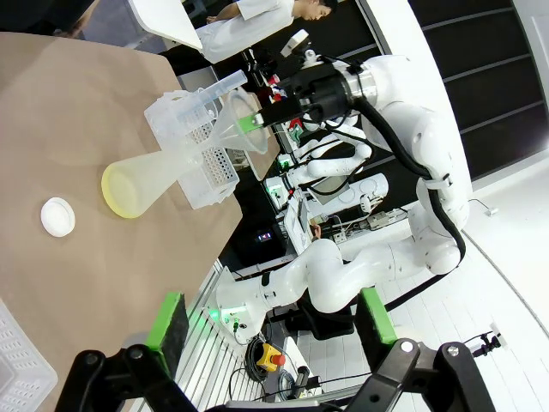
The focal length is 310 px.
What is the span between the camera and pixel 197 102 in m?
0.689

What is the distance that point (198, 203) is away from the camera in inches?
28.57

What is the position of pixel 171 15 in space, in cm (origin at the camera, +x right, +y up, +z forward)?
(-42.6, 81.9, 106.9)

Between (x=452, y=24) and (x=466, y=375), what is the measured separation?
560.5cm

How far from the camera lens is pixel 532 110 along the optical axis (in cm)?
396.3

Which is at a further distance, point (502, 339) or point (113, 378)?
point (502, 339)

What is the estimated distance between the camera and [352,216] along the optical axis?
4.904 metres

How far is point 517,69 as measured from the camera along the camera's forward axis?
3.775 meters

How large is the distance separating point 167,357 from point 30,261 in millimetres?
304

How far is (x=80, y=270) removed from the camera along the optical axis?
0.363 meters

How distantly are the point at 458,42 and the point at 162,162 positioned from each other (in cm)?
537.9

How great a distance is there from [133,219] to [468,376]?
1.766ft

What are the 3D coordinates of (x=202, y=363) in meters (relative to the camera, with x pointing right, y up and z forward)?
(-0.186, -0.399, 0.734)

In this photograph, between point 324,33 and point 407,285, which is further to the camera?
point 324,33

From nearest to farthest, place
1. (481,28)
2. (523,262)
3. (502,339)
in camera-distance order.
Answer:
(502,339)
(523,262)
(481,28)

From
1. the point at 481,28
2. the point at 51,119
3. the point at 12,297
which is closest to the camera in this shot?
the point at 12,297

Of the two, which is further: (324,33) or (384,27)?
(324,33)

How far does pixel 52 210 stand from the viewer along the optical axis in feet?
1.124

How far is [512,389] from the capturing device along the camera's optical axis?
5.224 feet

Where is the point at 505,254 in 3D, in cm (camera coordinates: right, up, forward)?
(281.3, -51.8, 297.5)

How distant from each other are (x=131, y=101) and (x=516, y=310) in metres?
3.385

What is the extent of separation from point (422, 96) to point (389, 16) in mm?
4573

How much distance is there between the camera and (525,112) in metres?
4.014
